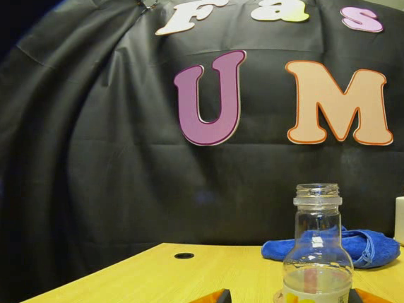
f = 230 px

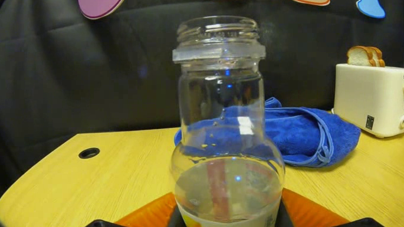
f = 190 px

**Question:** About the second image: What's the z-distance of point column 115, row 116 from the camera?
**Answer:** Around 0.467 meters.

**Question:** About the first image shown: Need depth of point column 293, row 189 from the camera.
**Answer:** Roughly 0.596 meters from the viewpoint.

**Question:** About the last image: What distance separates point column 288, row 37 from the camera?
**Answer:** 0.378 meters, roughly.

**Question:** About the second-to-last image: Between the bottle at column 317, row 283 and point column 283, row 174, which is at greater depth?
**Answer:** Point column 283, row 174 is further.

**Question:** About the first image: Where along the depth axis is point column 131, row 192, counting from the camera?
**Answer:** Depth: 0.754 meters.

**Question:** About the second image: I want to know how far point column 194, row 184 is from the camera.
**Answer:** Roughly 0.088 meters from the viewpoint.

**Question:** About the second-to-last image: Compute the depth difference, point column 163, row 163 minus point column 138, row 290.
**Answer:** Around 0.408 meters deeper.

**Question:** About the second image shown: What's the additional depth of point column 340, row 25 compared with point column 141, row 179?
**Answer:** Something like 0.084 meters.

